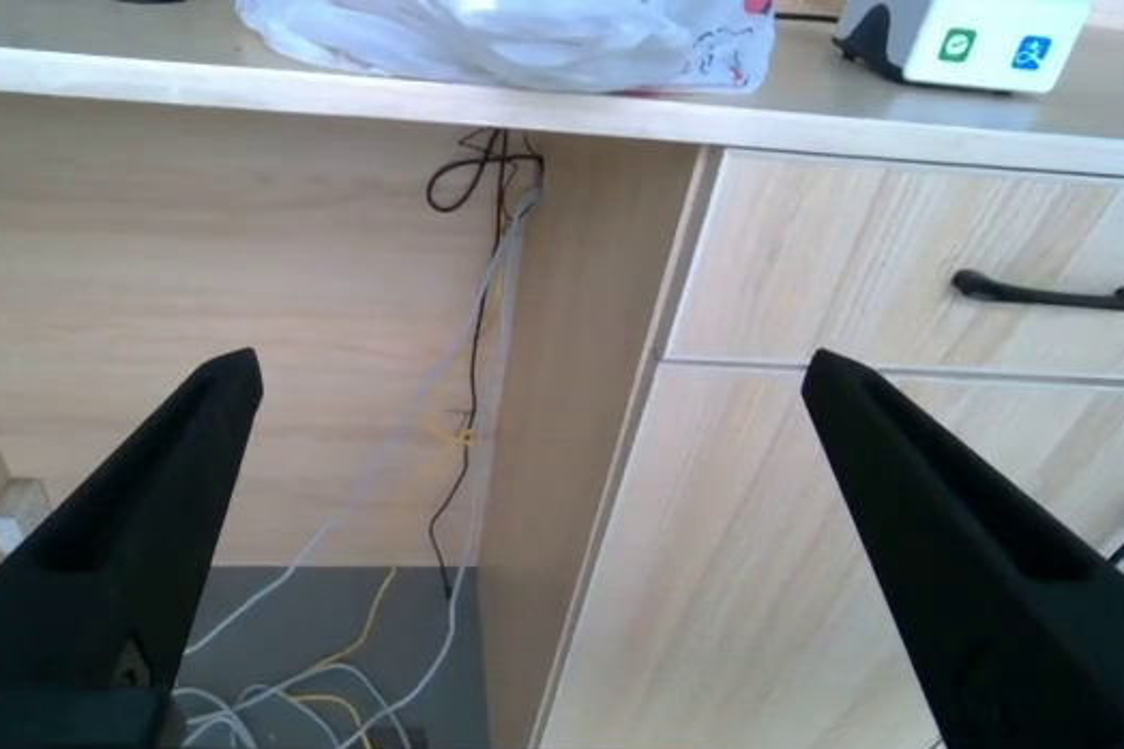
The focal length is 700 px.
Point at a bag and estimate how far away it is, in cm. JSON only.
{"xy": [530, 39], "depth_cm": 26.3}
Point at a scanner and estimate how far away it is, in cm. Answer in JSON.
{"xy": [983, 35], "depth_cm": 39.8}
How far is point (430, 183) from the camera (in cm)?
81.9
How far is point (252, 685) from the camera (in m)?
1.06
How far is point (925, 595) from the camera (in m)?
0.10
